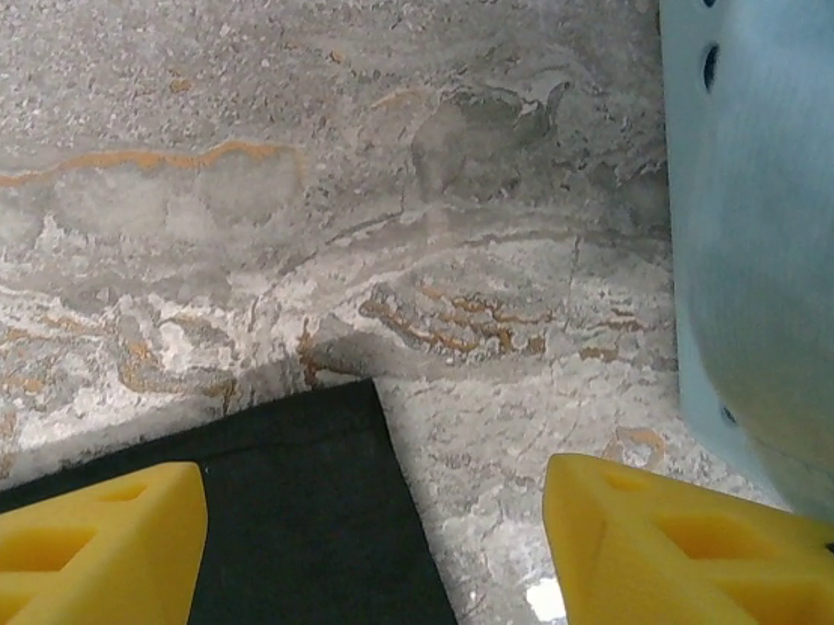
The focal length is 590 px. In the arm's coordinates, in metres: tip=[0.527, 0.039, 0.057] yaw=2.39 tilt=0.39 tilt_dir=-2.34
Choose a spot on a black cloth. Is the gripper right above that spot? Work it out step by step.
Black cloth: pixel (316, 541)
Going straight down, the gripper lands at: (372, 417)
Gap right in the picture ≈ -0.013 m
Gap up in the picture ≈ -0.029 m
Picture right, in the arm's axes = (cos(yaw), sin(yaw)) = (cos(2.39), sin(2.39)) = (-0.731, 0.683)
Picture up, in the arm's axes = (-sin(yaw), cos(yaw)) = (-0.683, -0.731)
Move = gap right * picture right + gap up * picture up = -0.013 * (-0.731, 0.683) + (-0.029) * (-0.683, -0.731) = (0.029, 0.012) m
Goal = tip + move = (0.527, 0.039) + (0.029, 0.012) = (0.556, 0.051) m
Distance to move = sqrt(0.029^2 + 0.012^2) = 0.031 m
Lined up (within 0.02 m)? 0.031 >= 0.02, so no
